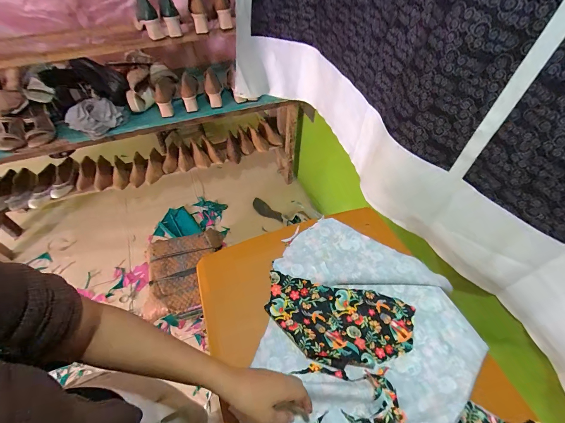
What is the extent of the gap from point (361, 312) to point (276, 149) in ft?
3.753

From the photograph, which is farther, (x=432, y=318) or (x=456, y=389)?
(x=432, y=318)

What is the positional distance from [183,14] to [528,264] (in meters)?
1.411

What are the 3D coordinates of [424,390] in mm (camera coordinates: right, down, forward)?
(243, 308, 468)

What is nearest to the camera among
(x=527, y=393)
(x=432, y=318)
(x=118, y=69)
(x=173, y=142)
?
(x=432, y=318)

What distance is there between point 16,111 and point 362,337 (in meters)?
1.349

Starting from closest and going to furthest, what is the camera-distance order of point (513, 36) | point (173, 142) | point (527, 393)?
1. point (513, 36)
2. point (527, 393)
3. point (173, 142)

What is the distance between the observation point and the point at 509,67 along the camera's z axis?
446 mm

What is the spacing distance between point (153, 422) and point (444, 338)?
1.710 feet

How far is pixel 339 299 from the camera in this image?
1.858 ft

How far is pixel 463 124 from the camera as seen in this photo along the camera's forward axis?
1.769ft

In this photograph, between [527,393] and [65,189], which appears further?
[65,189]

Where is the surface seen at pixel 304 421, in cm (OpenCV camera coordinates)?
(3.6, 34.3, 44.4)

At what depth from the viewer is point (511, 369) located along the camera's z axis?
69.1 cm

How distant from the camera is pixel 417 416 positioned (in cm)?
43.9

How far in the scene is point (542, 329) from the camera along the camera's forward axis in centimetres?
57.6

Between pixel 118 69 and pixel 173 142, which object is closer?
pixel 118 69

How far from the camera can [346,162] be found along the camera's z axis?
143.5cm

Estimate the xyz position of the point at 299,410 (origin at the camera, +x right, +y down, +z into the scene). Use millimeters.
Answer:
(28, 328, 449)

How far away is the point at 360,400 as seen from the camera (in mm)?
455

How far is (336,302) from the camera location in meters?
0.563

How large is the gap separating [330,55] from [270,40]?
1.038ft

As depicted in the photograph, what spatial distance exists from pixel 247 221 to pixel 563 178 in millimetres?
1271
